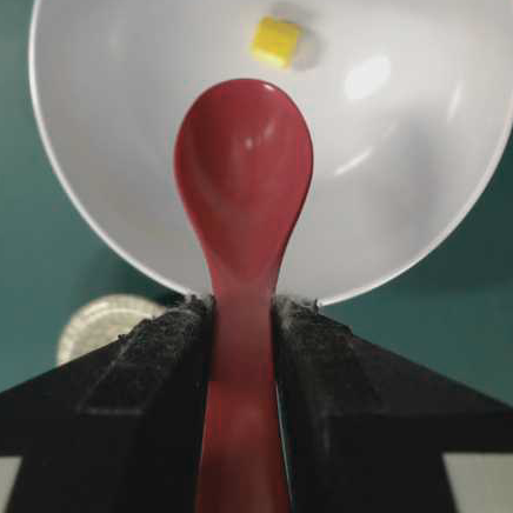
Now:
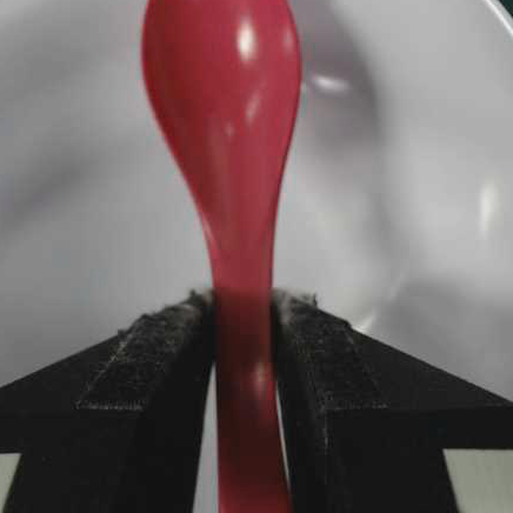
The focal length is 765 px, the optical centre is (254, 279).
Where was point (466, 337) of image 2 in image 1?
[454, 111]
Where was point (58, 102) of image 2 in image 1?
out of view
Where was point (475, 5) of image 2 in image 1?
out of view
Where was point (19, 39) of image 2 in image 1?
out of view
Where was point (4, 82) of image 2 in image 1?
out of view
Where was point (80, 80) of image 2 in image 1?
out of view
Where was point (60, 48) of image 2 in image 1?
out of view
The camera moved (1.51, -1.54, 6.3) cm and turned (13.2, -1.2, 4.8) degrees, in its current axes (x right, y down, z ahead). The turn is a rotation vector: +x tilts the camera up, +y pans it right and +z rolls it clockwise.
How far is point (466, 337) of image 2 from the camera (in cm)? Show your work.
In image 1: (454, 111)
Lens distortion: small
Without the rotation = (454, 111) rotated by (-13.2, 1.2, -4.8) degrees = (459, 273)
Disparity in y = 273 - 337 = -64 px
Pixels from centre = 273 - 279 = -6 px
Depth = (focal length * move down - pixels from centre * move ahead) / disparity = (765 * (-1.54) - (-6) * 6.3) / (-64) = (-1178.1 - (-37.8)) / (-64) = -1140.3 / (-64) = 17.8 cm
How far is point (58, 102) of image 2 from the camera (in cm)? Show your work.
In image 1: out of view, so can't triangulate
Estimated depth ≈ 19.3 cm
